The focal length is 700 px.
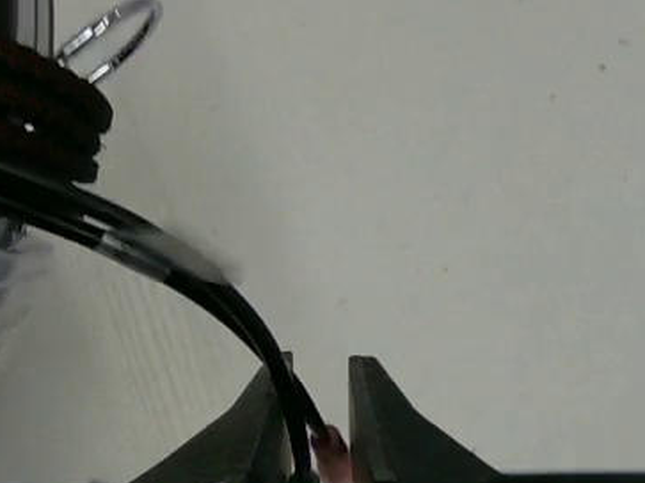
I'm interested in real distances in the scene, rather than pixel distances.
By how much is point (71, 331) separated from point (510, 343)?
0.235m

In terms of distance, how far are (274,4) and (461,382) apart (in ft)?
0.722

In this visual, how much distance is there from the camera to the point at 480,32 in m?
0.403

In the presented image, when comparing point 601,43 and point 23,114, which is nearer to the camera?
point 23,114

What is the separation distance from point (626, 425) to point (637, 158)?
6.66 inches

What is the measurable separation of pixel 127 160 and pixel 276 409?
225mm

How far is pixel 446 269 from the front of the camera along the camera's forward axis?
1.246ft

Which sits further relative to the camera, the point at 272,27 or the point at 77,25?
the point at 272,27

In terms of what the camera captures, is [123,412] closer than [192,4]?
Yes

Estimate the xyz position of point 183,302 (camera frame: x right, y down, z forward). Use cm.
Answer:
(-6.3, 2.8, 31.8)

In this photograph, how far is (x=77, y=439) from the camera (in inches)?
11.59

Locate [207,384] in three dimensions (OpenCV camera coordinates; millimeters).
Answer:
(-53, 66, 320)

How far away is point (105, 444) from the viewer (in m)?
0.299

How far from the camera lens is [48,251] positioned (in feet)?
0.951

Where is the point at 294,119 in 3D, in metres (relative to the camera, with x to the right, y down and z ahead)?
(-0.014, -0.060, 0.349)

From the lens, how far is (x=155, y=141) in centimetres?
31.9

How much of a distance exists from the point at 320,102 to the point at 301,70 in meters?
0.018

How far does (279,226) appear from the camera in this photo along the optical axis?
0.341 m

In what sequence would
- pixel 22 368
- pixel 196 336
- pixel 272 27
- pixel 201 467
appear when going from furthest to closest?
pixel 272 27, pixel 196 336, pixel 22 368, pixel 201 467

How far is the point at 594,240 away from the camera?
42.8cm

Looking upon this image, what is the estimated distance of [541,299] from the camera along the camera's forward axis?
40.6 cm

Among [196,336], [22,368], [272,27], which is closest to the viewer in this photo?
[22,368]

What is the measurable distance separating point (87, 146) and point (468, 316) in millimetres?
301
